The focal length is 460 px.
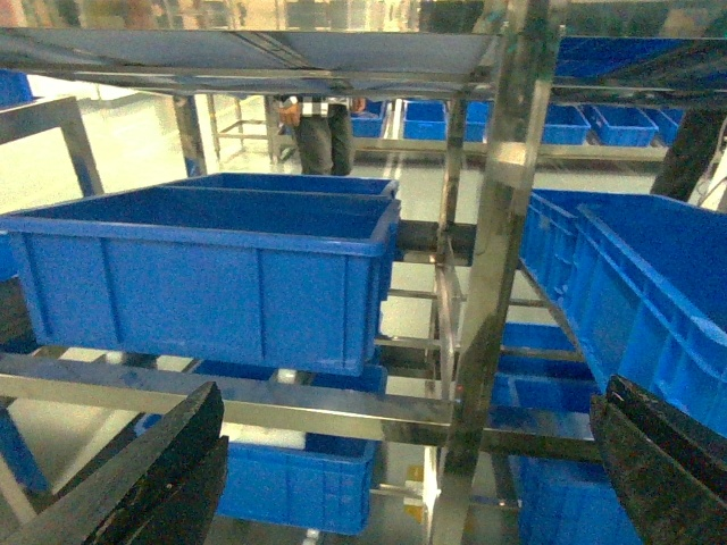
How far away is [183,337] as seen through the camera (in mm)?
577

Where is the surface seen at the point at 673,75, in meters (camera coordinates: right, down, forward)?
(0.339, -0.237, 0.517)

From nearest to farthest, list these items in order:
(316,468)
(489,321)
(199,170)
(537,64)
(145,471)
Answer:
(145,471) → (537,64) → (489,321) → (316,468) → (199,170)

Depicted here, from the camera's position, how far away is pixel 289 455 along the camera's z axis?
772 mm

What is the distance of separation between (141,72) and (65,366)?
404mm

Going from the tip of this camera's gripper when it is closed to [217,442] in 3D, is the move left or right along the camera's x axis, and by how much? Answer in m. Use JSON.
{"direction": "left", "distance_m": 0.043}

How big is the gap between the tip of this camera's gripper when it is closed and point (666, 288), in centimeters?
40.3

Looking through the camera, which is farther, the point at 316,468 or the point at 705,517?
the point at 316,468

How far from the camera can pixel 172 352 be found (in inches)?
23.16

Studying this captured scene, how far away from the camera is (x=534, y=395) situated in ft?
3.369

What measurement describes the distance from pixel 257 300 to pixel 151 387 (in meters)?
0.168

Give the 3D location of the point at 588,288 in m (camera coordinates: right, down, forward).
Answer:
(0.293, 0.007, 0.622)

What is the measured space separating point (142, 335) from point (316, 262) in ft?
0.848

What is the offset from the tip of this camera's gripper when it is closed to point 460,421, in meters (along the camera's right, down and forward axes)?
(0.085, 0.126, 0.395)

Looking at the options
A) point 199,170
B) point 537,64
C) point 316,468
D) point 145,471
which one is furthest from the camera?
point 199,170

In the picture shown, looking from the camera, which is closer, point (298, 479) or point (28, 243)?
point (28, 243)

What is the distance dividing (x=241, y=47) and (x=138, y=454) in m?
0.451

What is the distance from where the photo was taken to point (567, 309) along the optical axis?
2.302 ft

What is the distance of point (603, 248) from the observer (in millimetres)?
582

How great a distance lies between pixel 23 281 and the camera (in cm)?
57.8

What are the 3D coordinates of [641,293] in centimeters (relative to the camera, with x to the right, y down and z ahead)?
(27.0, 1.0, 46.2)

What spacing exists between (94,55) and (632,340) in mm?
678

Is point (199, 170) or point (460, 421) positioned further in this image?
point (199, 170)

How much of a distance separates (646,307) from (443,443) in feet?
0.839

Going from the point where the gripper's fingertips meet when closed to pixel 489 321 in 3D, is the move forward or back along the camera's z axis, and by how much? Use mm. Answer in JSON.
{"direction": "forward", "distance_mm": 326}

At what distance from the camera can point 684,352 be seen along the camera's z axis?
14.53 inches

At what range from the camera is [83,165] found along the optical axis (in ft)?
3.846
